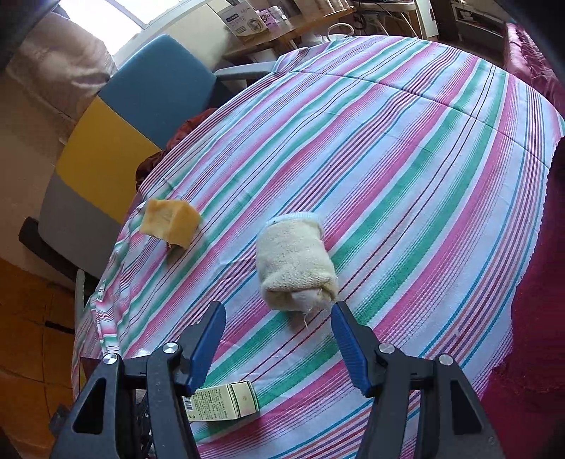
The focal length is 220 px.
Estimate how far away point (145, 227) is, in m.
0.263
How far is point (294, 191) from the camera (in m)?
0.220
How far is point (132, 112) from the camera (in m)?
0.585
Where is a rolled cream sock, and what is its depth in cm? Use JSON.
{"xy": [295, 266], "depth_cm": 13.6}
